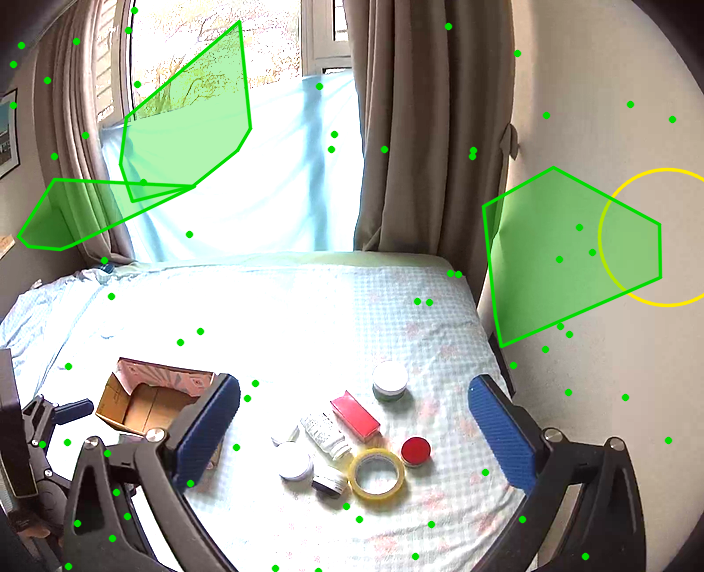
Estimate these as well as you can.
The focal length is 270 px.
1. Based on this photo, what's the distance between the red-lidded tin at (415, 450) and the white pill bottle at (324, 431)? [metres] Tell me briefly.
I'd say 0.152 meters.
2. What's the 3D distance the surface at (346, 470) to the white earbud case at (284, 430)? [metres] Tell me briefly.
About 0.130 meters apart.
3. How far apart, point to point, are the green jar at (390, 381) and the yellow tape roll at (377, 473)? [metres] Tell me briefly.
I get 0.168 meters.
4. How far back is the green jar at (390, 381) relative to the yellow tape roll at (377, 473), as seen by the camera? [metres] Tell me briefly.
Something like 0.083 meters.
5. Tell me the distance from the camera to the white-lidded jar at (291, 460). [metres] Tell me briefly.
Roughly 0.377 meters from the viewpoint.
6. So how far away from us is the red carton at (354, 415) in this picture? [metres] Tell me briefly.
Depth: 0.432 meters.
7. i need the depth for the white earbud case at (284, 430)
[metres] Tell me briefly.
Around 0.433 meters.
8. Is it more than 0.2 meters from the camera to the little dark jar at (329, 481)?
yes
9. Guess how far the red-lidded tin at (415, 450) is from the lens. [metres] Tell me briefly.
0.380 meters from the camera.
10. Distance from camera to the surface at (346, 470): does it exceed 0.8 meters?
no
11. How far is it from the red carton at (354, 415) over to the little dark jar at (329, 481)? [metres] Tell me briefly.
About 0.125 meters apart.
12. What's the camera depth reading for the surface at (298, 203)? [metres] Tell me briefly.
The surface at (298, 203) sits about 0.960 meters away.
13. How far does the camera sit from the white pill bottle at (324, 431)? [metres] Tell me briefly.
Maybe 0.409 meters.
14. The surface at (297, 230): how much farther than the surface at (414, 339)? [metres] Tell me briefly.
Just about 0.440 meters.
